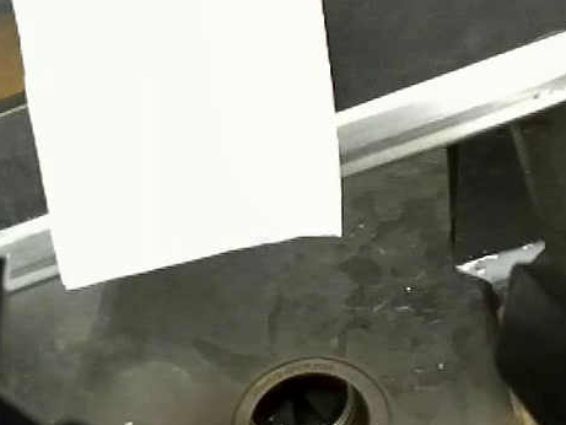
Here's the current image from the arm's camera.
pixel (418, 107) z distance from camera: 45.8 centimetres
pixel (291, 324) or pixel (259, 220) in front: pixel (259, 220)
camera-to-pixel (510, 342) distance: 17.0 centimetres
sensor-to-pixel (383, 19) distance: 44.0 centimetres
